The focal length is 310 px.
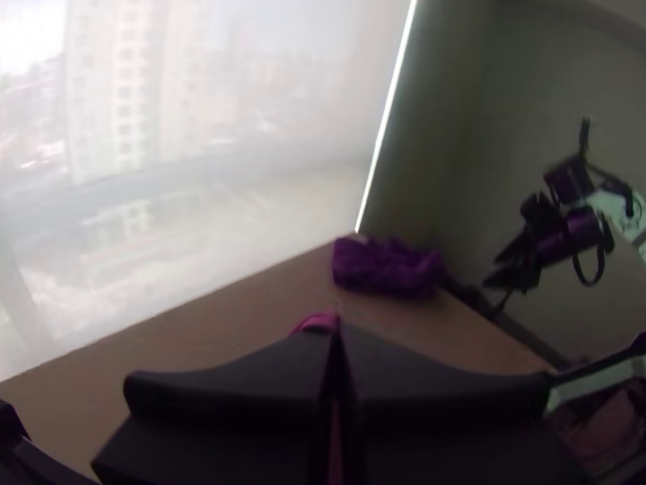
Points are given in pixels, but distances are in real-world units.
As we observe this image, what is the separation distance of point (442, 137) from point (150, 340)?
1585mm

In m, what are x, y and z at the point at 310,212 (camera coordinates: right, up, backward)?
(-0.043, 0.107, -1.100)

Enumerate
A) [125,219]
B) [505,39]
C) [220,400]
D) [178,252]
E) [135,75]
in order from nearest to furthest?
[220,400]
[135,75]
[125,219]
[178,252]
[505,39]

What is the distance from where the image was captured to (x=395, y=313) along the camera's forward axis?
0.717m

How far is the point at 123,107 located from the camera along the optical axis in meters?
0.495

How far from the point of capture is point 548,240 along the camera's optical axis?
1.199ft

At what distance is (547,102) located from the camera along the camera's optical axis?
1262mm

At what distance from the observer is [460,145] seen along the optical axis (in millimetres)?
1747

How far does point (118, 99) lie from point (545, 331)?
2.293 m

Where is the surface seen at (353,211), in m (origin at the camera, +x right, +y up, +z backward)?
(0.125, 0.129, -1.281)

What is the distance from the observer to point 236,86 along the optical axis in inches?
26.00

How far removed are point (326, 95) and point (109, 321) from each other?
915 millimetres

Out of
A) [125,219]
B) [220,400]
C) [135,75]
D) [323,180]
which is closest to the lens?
[220,400]

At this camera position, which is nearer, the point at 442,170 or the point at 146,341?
the point at 146,341

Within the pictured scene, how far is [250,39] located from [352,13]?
354mm

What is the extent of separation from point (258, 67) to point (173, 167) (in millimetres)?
320

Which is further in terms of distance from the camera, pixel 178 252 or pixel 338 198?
pixel 338 198

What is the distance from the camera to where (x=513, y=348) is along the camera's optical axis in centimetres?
66.0

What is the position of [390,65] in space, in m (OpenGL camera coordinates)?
(0.240, 0.647, -0.976)

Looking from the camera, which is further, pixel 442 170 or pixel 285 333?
pixel 442 170

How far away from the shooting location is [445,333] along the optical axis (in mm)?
681

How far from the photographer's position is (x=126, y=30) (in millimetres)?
405

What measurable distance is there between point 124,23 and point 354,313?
0.807 meters
